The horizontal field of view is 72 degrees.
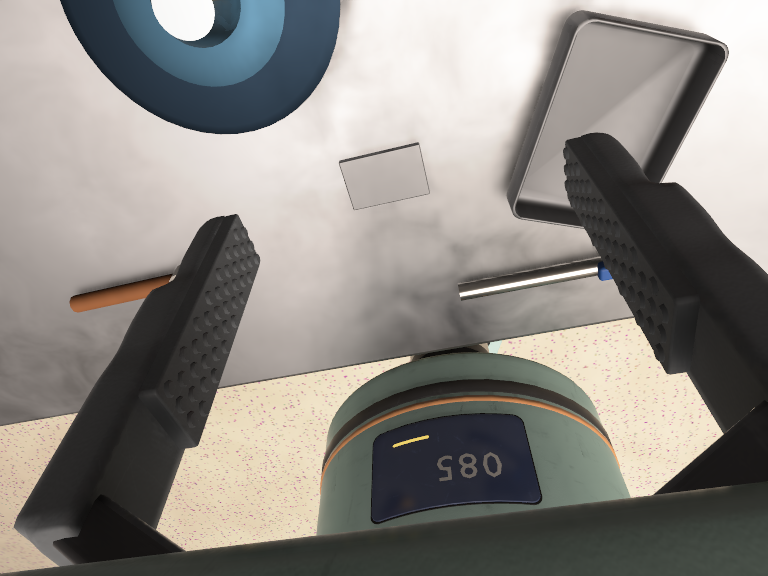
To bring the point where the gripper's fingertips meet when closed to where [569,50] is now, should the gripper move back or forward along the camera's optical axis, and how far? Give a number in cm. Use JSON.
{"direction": "forward", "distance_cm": 19.2}

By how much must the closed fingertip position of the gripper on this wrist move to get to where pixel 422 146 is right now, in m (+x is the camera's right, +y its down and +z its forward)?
(0.025, -0.084, 0.260)

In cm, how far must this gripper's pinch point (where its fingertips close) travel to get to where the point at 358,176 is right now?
27.8

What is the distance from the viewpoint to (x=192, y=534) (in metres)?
2.368

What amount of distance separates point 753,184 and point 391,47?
29.9cm

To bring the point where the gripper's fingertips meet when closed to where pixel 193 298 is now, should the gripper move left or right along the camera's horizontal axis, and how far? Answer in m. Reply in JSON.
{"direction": "left", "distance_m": 0.043}

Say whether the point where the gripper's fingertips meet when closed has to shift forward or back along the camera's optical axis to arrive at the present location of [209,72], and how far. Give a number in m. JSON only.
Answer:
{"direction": "forward", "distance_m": 0.184}

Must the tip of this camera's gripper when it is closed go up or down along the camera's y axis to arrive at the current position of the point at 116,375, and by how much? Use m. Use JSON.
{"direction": "down", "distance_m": 0.036}

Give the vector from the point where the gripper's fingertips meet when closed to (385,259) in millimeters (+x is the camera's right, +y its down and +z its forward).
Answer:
(-3, -4, 322)

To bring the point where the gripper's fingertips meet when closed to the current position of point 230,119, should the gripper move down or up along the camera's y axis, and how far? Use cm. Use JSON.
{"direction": "up", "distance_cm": 8.6}

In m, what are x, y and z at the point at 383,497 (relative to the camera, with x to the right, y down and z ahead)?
(0.000, 0.183, 0.461)

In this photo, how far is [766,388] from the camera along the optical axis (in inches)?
2.41

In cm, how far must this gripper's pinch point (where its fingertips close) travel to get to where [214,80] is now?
24.0

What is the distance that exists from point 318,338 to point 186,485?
6.320 feet

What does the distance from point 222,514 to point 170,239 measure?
7.030 feet

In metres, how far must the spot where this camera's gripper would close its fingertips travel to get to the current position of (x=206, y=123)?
0.251

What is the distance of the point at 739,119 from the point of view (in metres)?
0.379

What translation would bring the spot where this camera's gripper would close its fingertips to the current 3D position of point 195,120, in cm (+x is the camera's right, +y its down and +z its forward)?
(-12.4, -8.6, 20.3)

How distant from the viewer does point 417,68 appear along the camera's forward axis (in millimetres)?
359

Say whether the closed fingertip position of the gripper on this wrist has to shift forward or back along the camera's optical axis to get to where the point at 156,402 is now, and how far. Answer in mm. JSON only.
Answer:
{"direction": "back", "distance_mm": 45}
